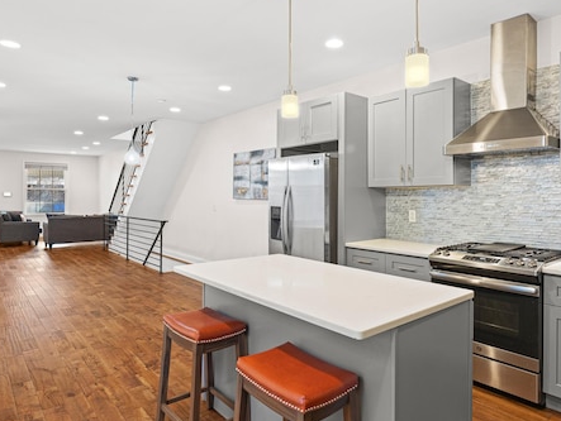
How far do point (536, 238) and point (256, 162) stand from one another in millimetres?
4149

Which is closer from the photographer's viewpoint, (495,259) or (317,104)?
(495,259)

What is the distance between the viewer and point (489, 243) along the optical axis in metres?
3.27

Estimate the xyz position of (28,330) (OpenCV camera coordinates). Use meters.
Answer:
(-2.44, 1.18, 4.37)

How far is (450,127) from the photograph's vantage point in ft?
10.7

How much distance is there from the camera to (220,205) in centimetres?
723

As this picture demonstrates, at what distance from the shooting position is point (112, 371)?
11.0ft

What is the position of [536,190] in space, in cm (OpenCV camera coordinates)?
(200, -16, 300)

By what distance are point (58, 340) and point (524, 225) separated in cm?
421

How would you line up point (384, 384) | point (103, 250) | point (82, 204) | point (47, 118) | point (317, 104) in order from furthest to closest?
1. point (82, 204)
2. point (103, 250)
3. point (47, 118)
4. point (317, 104)
5. point (384, 384)

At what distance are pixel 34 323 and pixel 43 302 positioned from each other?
89 centimetres

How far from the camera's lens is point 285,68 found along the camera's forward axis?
4.51 m

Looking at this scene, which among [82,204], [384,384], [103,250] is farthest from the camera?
[82,204]

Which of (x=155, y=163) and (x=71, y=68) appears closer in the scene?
(x=71, y=68)

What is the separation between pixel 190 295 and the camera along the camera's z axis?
18.4 feet

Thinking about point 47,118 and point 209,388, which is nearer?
point 209,388

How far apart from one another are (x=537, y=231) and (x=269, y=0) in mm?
2663

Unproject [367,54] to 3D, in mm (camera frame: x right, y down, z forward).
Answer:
(851, -1507, 3886)

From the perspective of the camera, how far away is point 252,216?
20.9 ft

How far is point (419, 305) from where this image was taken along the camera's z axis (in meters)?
1.61

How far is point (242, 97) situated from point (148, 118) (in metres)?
2.40

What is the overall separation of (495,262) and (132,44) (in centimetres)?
361

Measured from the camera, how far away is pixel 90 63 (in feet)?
14.9
